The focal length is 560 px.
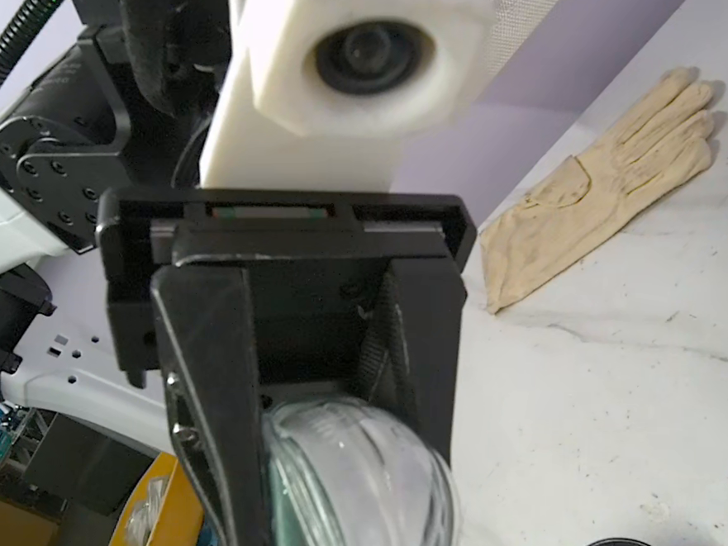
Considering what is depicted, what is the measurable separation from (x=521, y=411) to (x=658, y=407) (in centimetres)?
11.8

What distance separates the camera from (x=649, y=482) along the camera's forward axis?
338mm

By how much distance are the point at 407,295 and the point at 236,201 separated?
50 mm

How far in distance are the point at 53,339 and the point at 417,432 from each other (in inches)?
14.39

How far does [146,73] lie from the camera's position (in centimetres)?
18.7

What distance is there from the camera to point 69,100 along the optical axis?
0.234 metres

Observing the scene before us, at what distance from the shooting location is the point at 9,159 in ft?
0.788

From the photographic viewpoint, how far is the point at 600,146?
57.2 centimetres

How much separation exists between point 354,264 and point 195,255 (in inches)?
1.55

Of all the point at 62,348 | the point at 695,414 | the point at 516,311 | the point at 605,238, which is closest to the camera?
the point at 695,414

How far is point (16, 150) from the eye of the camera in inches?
9.37

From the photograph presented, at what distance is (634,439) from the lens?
36.3 centimetres

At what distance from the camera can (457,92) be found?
3.93 inches

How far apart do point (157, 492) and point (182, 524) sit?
16.9cm

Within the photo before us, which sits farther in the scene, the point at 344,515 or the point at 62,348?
the point at 62,348

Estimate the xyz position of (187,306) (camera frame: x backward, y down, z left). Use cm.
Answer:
(-12.5, 0.7, 4.0)

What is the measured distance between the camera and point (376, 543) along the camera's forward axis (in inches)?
3.67

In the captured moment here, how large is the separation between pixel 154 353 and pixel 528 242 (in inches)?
19.00

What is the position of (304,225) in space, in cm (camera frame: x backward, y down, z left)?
(-14.9, -1.1, 1.6)

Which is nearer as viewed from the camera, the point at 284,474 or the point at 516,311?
the point at 284,474

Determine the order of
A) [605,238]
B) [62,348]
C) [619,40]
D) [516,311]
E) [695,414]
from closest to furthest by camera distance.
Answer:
[695,414], [62,348], [605,238], [516,311], [619,40]

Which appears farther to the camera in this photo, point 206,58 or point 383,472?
point 206,58

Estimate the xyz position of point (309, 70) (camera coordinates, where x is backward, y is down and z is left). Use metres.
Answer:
(-0.095, -0.030, 0.009)
